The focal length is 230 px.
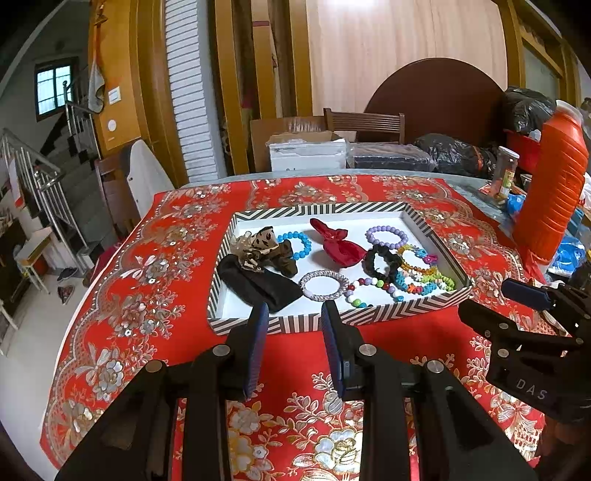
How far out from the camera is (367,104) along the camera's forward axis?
99.2 cm

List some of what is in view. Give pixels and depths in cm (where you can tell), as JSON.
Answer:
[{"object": "leopard bow", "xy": [260, 244], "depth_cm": 25.9}, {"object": "black scrunchie", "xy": [381, 259], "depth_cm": 33.0}, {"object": "red bow", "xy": [338, 242]}, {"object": "tall orange jug", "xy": [554, 185]}, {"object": "blue bead bracelet", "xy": [300, 241]}, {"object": "shallow striped tray", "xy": [363, 315], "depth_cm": 22.9}]

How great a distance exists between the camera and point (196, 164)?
3.568ft

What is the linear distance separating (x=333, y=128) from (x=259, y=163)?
0.396 m

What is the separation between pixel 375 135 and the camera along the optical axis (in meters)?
1.040

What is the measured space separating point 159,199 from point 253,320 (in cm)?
62.7

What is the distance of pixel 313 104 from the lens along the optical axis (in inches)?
39.83

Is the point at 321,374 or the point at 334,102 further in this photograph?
the point at 334,102

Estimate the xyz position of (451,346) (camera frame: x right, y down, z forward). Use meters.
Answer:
(0.184, 0.115, 0.204)

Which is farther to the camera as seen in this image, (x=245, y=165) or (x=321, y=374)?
(x=245, y=165)

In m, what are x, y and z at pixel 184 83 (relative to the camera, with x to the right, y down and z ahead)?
(-0.546, -0.813, 0.797)

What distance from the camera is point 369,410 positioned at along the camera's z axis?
51 mm

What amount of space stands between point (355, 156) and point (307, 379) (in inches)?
26.29

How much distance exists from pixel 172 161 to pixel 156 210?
677 mm

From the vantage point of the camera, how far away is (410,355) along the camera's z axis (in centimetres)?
20.7

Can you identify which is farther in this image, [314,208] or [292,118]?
[292,118]

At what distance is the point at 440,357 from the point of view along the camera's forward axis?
197 mm

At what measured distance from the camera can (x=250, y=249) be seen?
0.254m
